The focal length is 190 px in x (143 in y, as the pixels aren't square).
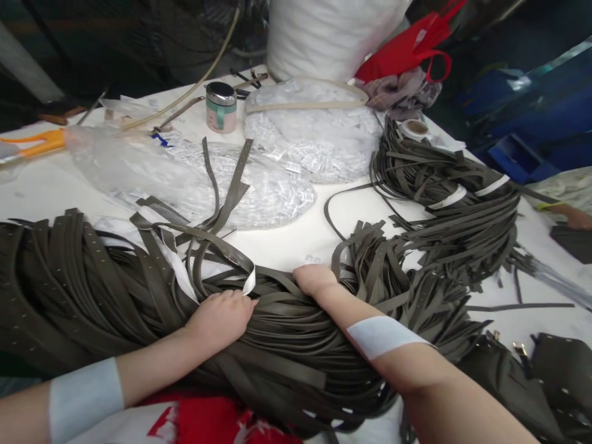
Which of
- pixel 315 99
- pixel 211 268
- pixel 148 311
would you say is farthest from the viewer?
pixel 315 99

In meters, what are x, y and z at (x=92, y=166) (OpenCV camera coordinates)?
(-0.440, -0.161, 0.390)

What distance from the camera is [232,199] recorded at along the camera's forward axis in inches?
18.76

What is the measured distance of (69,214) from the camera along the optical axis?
38.8 cm

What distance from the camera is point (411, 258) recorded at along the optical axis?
0.716m

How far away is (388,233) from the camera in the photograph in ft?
2.380

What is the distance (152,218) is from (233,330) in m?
0.361

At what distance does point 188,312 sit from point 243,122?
0.710 m

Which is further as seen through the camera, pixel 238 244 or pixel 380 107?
pixel 380 107

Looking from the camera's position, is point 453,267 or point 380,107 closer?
point 380,107

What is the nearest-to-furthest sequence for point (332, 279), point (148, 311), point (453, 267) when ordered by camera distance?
1. point (148, 311)
2. point (332, 279)
3. point (453, 267)

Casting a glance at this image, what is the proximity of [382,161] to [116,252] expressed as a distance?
0.871 meters

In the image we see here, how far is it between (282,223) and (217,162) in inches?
11.24

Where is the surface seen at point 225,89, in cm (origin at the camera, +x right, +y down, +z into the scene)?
(-18.4, -45.7, 48.9)

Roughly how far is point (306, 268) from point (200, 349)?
10.33 inches

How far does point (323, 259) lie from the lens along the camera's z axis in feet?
1.949

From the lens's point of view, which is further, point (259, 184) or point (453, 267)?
point (453, 267)

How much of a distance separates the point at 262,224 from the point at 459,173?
2.308ft

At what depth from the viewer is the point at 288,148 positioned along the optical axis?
0.583 m

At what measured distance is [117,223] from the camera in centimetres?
40.6

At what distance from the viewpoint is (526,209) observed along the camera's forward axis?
3.616 feet

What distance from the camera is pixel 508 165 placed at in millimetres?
1836

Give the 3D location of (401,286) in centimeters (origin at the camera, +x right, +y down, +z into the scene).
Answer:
(26.0, 21.1, 49.9)
